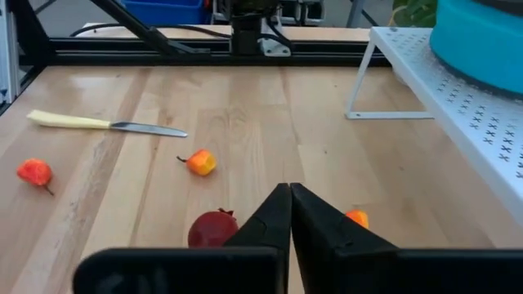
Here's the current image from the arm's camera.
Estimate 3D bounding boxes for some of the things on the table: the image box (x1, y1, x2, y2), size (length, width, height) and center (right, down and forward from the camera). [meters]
orange pepper: [177, 149, 217, 176]; [0.039, 0.026, 0.024]; [-0.076, 0.020, 0.322] m

